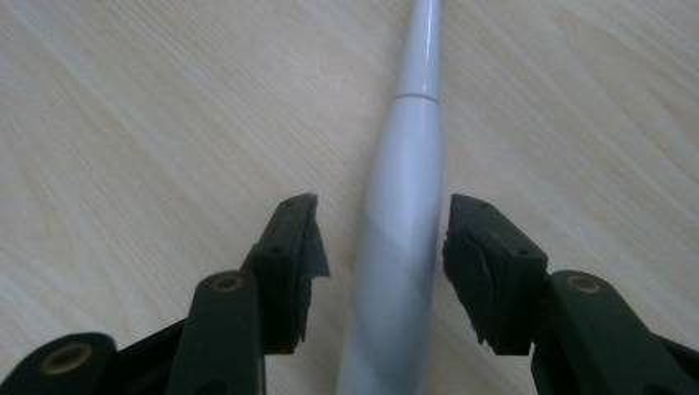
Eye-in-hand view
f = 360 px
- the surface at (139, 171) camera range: 5.3 inches
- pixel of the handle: (404, 247)
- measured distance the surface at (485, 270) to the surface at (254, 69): 4.5 inches
